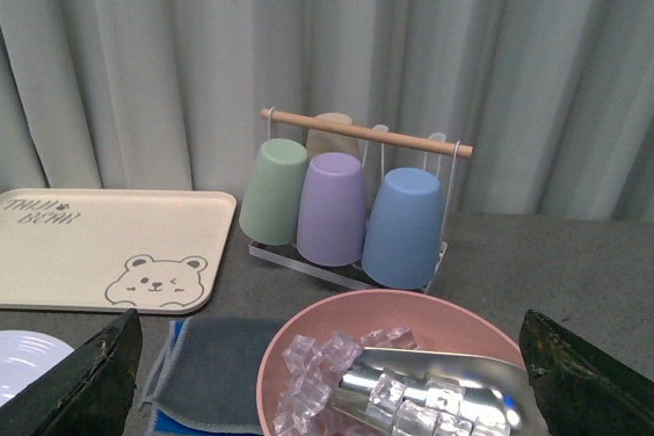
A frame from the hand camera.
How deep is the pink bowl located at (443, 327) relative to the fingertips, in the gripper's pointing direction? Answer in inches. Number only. 8.4
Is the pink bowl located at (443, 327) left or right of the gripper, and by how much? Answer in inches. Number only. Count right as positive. 4.9
